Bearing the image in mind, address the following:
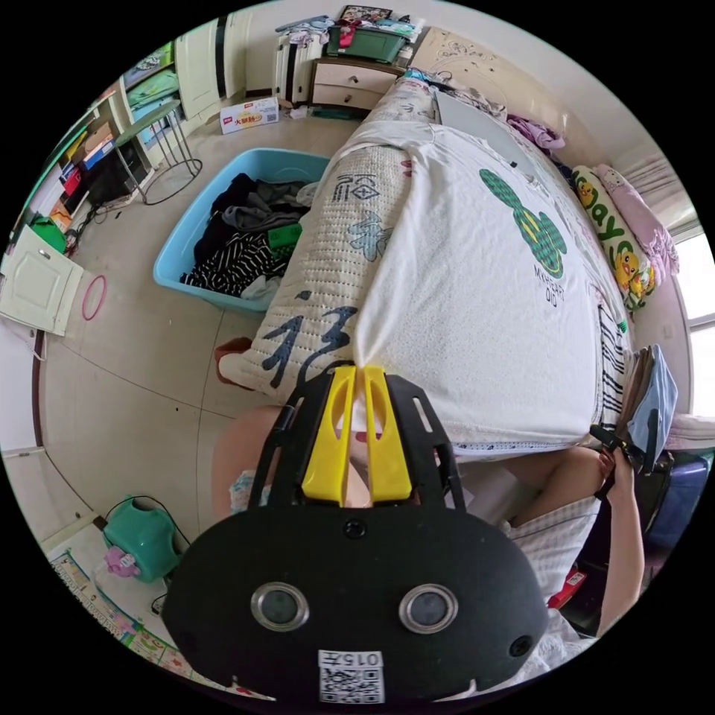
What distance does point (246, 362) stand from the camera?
18.9 centimetres

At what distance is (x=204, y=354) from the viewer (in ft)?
1.83

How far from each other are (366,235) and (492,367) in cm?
19.4

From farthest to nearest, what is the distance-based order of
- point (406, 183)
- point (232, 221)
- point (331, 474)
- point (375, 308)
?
point (232, 221) → point (406, 183) → point (375, 308) → point (331, 474)

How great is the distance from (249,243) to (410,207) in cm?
44.6

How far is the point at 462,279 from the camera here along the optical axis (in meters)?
0.20

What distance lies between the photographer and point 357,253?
192 mm

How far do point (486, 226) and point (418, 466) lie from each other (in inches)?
12.93

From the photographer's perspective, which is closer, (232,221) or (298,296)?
(298,296)

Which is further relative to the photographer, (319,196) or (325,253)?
(319,196)

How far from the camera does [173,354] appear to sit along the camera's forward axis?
0.53m

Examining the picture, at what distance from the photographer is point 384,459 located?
0.07 metres

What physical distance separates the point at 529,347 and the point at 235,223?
669mm

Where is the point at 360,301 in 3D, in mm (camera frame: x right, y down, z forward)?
(1, -56, 181)

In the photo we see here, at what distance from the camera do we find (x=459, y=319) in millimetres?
195

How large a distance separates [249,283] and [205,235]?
0.23 m

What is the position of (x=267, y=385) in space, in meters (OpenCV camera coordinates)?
(-0.086, 0.020, 0.184)

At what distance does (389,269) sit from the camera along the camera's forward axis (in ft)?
0.60

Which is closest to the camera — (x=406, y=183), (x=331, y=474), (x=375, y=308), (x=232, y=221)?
(x=331, y=474)

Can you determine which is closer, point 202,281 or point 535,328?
point 535,328

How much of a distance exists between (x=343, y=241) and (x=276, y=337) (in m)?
0.12

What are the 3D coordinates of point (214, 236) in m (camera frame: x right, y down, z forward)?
(-0.397, -0.349, 0.427)

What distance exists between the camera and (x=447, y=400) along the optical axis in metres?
0.18
